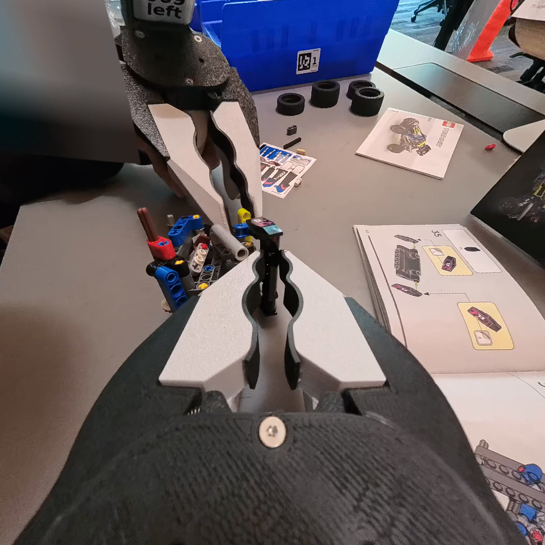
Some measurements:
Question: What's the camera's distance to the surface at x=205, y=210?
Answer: 15.7 centimeters

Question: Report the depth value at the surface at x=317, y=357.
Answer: 7.0 centimeters

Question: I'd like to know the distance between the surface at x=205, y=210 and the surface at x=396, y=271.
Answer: 15.6 centimeters

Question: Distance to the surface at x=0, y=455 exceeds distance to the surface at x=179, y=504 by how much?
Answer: 9.5 centimeters

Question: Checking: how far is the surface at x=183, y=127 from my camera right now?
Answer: 15.8 centimeters

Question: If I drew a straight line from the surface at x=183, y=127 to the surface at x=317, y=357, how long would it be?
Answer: 17.1 centimeters

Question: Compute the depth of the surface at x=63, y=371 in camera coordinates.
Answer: 15.9 centimeters

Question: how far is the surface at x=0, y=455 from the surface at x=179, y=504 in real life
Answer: 18.5 centimeters

